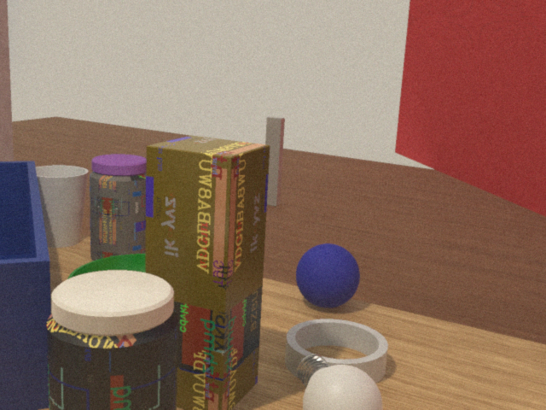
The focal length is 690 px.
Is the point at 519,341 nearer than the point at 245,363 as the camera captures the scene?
No

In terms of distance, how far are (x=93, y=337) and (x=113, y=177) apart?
434mm

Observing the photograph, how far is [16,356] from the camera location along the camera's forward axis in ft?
1.68

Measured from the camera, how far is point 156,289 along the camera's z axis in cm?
43.4

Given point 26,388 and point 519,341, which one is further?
point 519,341

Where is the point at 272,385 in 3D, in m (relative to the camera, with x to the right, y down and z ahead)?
(0.000, 0.153, 0.584)

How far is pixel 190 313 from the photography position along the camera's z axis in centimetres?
51.7

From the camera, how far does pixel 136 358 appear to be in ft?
1.32

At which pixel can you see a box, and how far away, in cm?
(210, 260), 50.1 cm

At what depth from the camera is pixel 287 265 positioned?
111.98 inches

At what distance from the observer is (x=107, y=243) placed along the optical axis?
2.712 ft

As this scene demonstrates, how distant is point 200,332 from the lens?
0.52 m

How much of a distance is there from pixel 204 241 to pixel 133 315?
11.1 cm

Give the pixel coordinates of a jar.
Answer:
(113, 342)

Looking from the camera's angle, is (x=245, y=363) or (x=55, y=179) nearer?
(x=245, y=363)

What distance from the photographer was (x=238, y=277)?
0.52 metres

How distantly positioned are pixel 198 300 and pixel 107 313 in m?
0.12

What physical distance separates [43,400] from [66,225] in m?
0.40

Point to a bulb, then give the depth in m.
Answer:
(336, 386), 0.482 m

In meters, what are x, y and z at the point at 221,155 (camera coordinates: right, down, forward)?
(-0.036, -0.034, 0.480)
